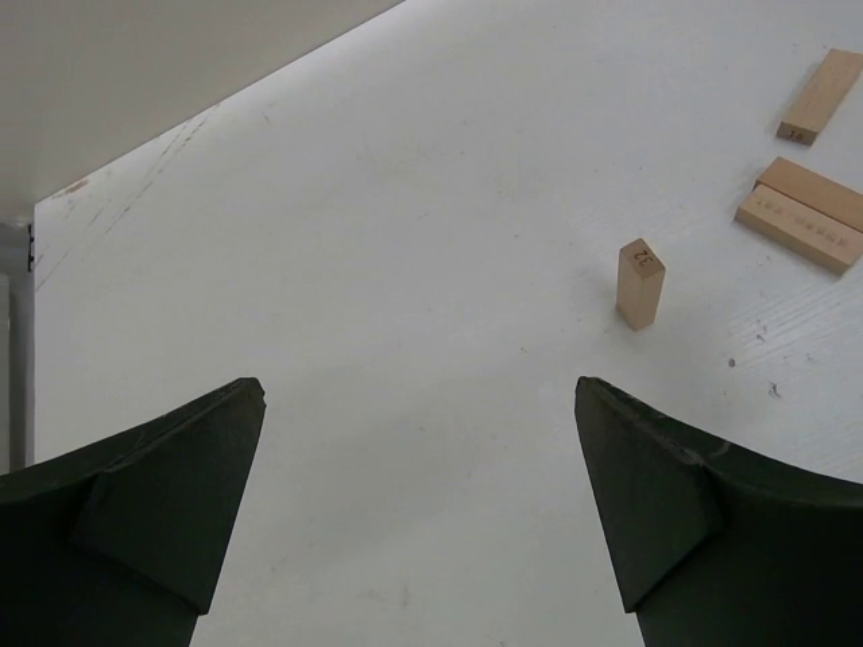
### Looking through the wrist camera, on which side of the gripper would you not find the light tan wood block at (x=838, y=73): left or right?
left

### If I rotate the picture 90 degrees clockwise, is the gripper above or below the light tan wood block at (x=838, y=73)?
above

